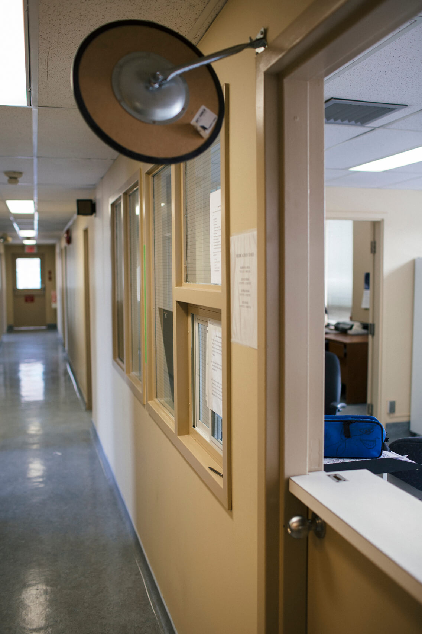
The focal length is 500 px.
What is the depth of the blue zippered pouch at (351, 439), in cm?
214.8
